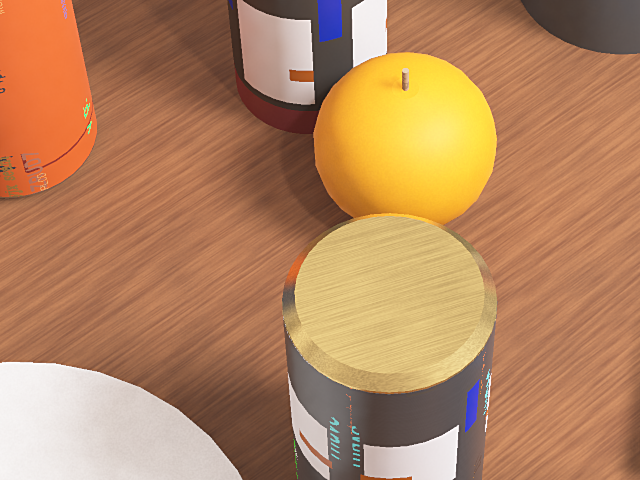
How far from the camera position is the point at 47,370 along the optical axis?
658mm

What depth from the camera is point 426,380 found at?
1.740 ft

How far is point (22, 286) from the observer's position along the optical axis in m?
0.700

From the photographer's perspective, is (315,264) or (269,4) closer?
(315,264)

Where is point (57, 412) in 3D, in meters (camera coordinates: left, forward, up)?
(0.096, 0.652, -0.063)

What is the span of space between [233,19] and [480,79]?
11.3cm

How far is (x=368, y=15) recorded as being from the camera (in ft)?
2.289

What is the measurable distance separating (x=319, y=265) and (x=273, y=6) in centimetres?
16.1

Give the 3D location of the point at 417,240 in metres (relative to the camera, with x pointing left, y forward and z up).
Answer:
(-0.030, 0.557, 0.000)

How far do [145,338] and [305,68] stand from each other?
0.406ft

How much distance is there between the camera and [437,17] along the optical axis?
2.544 ft

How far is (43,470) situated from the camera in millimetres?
646

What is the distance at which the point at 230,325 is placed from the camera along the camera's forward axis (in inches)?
27.01

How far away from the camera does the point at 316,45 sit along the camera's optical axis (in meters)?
0.695

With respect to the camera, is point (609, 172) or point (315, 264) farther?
point (609, 172)

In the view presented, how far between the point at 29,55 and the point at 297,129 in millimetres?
127

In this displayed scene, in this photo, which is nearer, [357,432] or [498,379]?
[357,432]
